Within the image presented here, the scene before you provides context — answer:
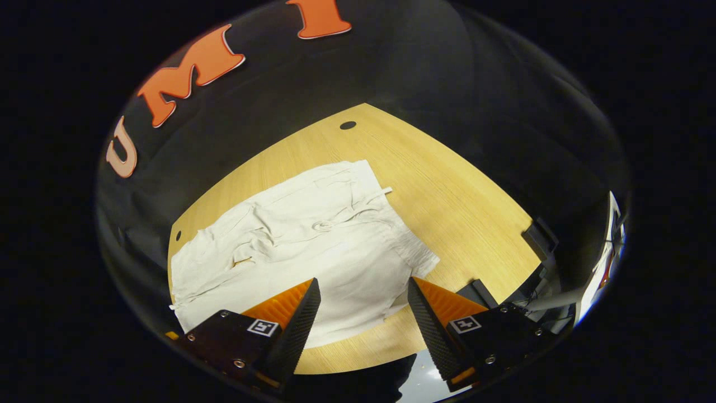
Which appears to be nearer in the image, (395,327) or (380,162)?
(395,327)

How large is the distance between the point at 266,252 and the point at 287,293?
21.2cm

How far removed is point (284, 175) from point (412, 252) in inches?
14.11

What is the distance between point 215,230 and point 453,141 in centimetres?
91.8

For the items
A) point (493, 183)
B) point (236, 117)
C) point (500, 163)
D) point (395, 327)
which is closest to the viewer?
point (395, 327)

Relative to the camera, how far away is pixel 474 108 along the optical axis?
448mm

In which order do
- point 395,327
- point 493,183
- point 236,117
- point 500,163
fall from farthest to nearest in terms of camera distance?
point 500,163 → point 236,117 → point 493,183 → point 395,327

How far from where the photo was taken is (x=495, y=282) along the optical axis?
0.624ft

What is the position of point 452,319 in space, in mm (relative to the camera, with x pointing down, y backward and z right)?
(73, -72, 53)

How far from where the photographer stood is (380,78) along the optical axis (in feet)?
1.514

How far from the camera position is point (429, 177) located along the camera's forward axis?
0.327 metres

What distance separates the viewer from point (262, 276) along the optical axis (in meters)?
0.264

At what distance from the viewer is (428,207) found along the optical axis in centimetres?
29.1

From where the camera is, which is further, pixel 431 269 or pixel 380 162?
pixel 380 162

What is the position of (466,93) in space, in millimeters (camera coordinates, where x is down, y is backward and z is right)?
(-438, -411, 367)

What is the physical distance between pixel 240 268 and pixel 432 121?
0.842m

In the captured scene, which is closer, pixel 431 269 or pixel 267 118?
pixel 431 269

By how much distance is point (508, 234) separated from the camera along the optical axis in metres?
0.226

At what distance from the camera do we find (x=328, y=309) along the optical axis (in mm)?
206

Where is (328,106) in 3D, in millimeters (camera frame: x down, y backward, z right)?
(-384, -519, -105)

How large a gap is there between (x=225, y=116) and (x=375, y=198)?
511 mm

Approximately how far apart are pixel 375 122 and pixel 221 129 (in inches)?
18.99

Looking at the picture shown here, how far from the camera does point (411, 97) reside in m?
0.537
